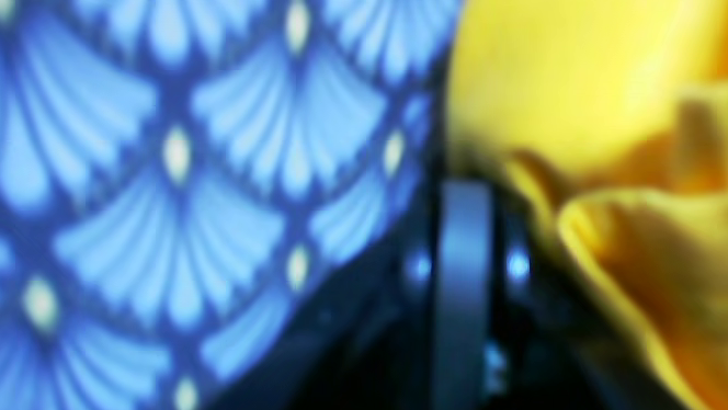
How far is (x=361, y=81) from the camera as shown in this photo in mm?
111

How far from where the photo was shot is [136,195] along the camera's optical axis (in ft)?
0.31

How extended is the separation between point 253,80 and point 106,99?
0.02 m

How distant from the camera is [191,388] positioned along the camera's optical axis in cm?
10.5

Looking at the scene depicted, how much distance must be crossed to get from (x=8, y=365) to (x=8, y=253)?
0.02 m

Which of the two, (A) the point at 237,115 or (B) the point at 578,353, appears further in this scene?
(A) the point at 237,115

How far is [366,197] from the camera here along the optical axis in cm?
11.5

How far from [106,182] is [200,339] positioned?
0.097ft

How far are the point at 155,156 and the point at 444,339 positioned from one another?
0.05m

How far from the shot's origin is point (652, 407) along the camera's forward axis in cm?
6.5

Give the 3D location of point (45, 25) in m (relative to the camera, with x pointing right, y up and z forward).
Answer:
(-0.041, 0.023, 0.087)

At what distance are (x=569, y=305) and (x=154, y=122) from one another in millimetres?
68

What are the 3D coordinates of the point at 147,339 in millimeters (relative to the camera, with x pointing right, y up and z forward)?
(-34, -22, 100)

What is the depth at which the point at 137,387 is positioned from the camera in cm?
10.0

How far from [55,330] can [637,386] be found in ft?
0.27

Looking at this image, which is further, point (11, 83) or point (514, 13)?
point (514, 13)

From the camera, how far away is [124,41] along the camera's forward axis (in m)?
0.09

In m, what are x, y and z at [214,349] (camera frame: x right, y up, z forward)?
(-0.025, -0.025, 0.106)

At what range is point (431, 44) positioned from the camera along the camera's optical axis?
0.376 feet

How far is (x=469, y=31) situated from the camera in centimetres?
11.3
